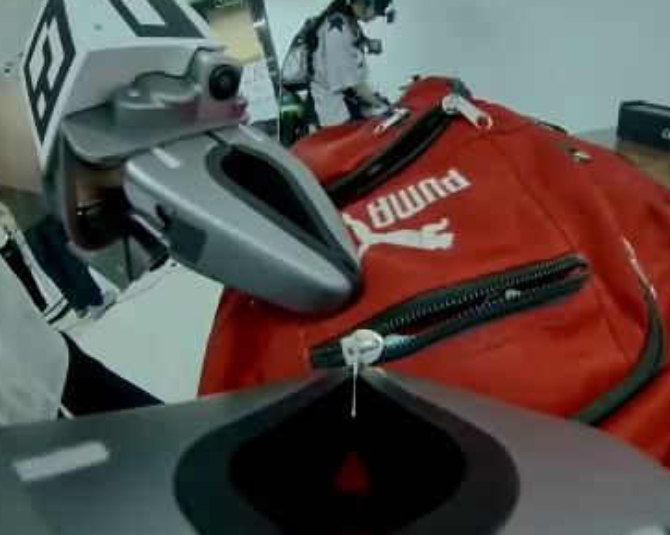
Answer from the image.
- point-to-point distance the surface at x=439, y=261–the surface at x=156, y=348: 196 centimeters
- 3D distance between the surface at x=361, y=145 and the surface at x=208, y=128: 14 centimeters
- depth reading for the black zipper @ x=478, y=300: 11 centimeters
